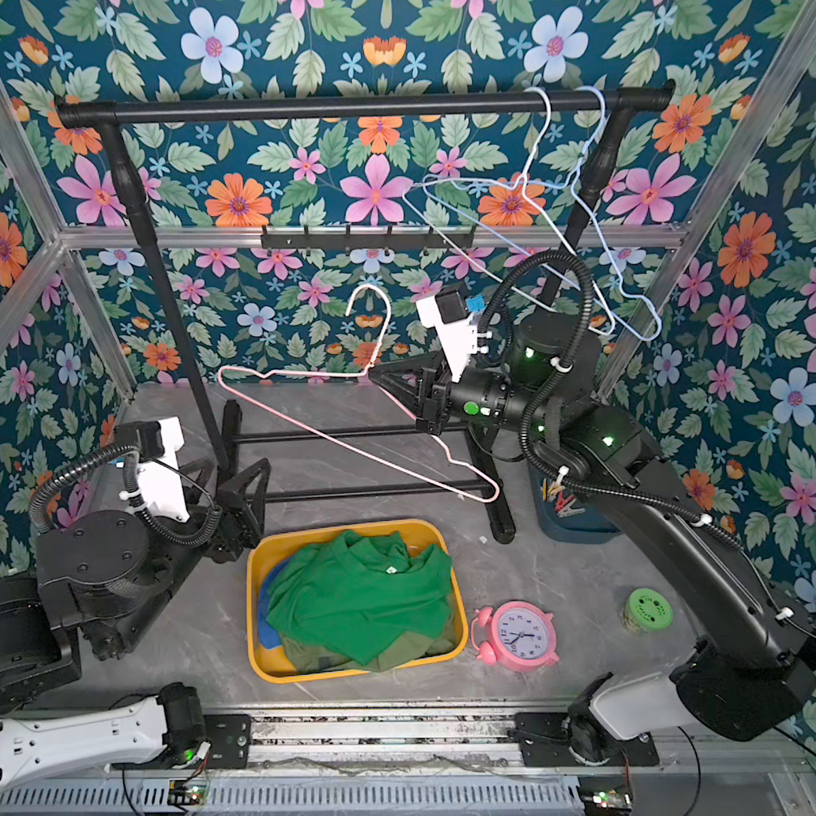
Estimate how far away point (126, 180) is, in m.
0.571
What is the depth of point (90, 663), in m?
0.834
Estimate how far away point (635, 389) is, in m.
1.147
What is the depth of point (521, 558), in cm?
94.7
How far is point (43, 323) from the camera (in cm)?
94.0
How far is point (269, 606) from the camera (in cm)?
79.9
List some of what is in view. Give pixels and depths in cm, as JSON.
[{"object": "pink alarm clock", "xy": [504, 636], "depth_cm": 83.2}]
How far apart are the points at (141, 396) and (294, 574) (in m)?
0.655
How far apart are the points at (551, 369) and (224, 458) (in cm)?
72.5
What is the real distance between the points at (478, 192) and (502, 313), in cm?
50.9
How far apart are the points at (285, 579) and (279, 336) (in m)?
0.571
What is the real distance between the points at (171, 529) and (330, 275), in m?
0.752
